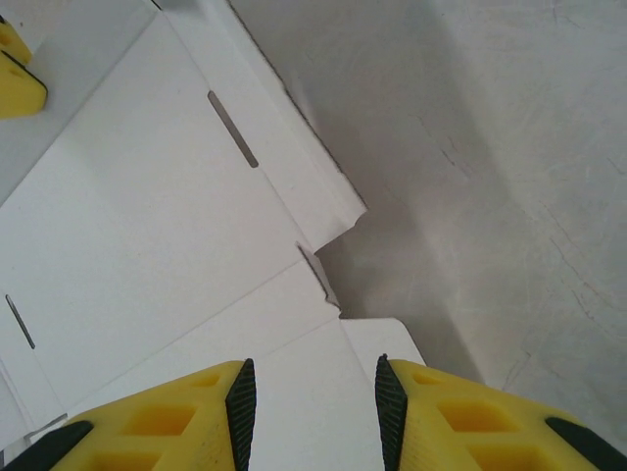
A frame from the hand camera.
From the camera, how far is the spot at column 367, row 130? Close to 17.6cm.
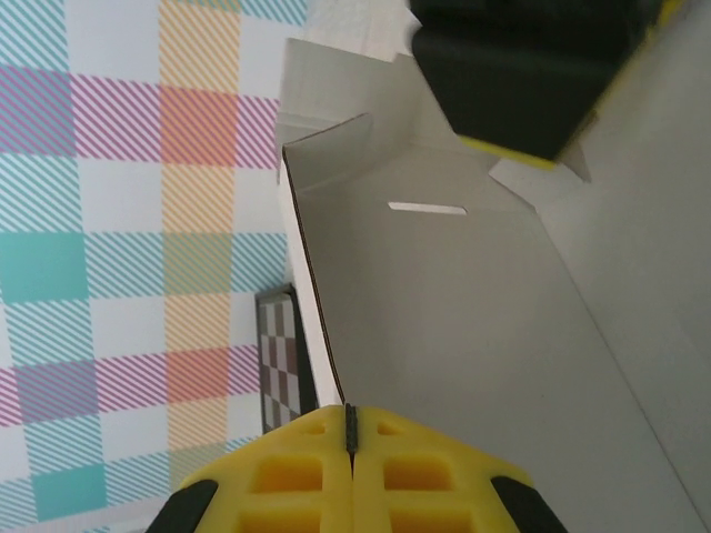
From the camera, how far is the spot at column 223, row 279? Close to 60.4cm.
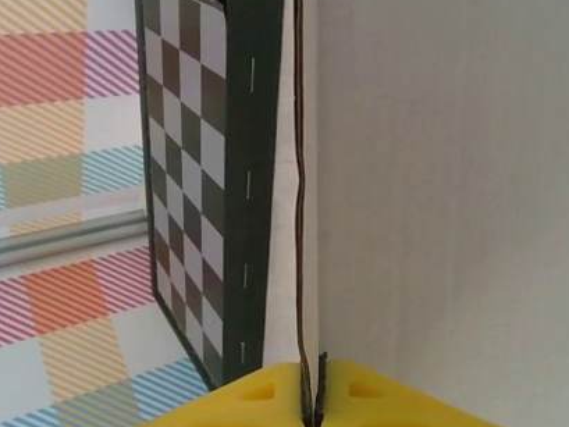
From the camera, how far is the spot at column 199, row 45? Close to 36.7cm.
